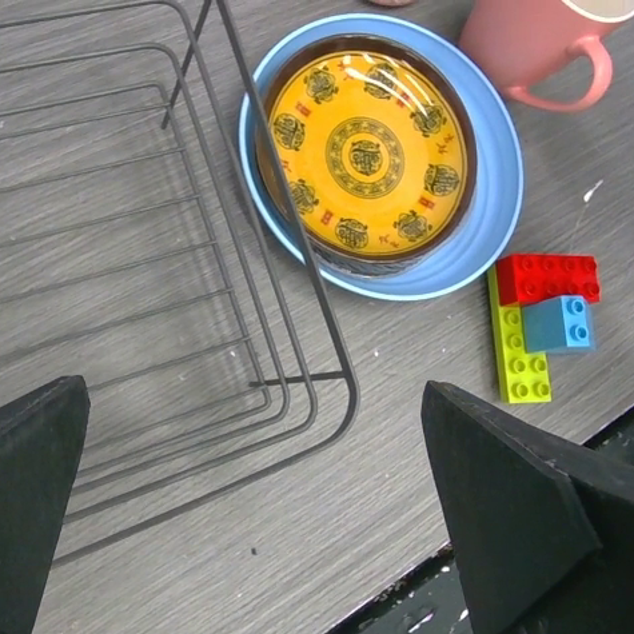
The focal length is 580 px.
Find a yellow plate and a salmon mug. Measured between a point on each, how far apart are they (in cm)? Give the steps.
Yellow plate: at (370, 130), depth ≈ 38.1 cm
Salmon mug: at (527, 36), depth ≈ 36.6 cm
Gap across the image ≈ 11.4 cm
Depth gap = 38.1 − 36.6 = 1.5 cm
Straight-line distance = √(gap across the image² + depth gap²) = √(11.4² + 1.5²) = 11.5 cm
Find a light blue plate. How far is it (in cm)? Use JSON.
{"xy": [461, 259], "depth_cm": 38.2}
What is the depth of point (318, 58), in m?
0.37
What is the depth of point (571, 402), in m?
0.41
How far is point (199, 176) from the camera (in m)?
0.37
